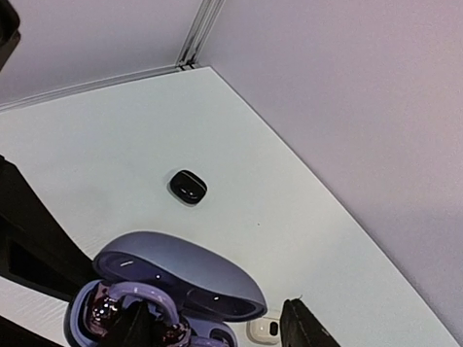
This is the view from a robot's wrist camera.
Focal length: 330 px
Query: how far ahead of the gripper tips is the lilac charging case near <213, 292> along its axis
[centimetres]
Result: roughly 0.7 centimeters
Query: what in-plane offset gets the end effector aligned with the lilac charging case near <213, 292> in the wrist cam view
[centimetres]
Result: 0.1 centimeters to the left, 0.4 centimeters up
